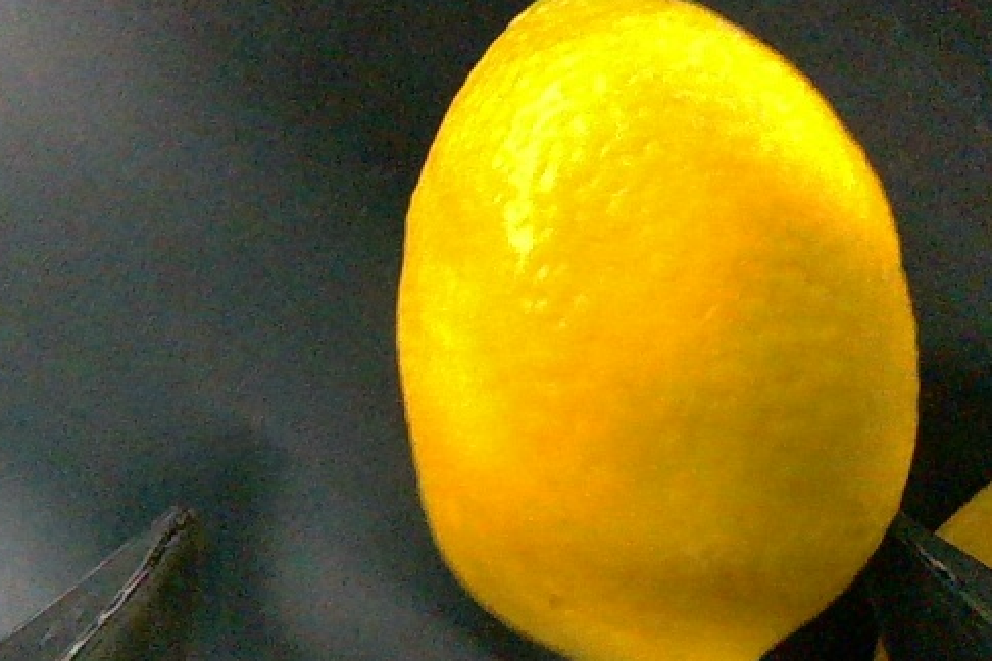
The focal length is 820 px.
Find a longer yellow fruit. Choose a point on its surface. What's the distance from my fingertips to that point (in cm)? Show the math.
Where the fingertips would meet: pixel (523, 541), depth ~ 10.0 cm
Longer yellow fruit: pixel (656, 317), depth ~ 7.5 cm
Ahead = object depth - fingertip depth = 7.5 - 10.0 = -2.5 cm
Right of the fingertips ~ 1.0 cm
Down from the fingertips ~ -2.6 cm
Straight-line distance = sqrt(ahead**2 + right**2 + down**2) = sqrt((-2.5)**2 + 1.0**2 + (-2.6)**2) = 3.7 cm
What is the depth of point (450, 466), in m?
0.088
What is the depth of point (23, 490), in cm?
12.3
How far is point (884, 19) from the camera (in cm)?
15.6
